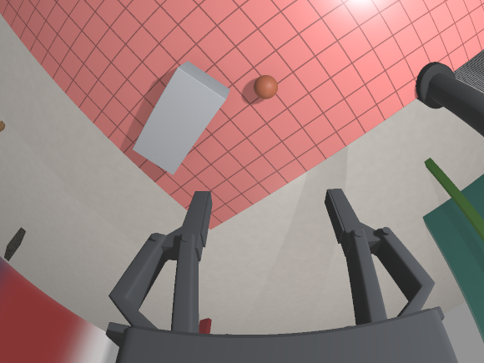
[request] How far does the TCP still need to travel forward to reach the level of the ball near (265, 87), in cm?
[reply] Around 28.0 centimeters.
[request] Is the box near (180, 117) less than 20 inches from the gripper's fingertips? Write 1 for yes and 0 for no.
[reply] 1
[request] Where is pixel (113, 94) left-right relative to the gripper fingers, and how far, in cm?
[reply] Left by 27.3 centimeters.
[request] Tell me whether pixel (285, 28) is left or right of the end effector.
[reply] Right.
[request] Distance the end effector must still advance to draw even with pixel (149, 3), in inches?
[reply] Around 12.9 inches.
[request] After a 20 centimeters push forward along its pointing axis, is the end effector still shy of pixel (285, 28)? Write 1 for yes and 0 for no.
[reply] 1
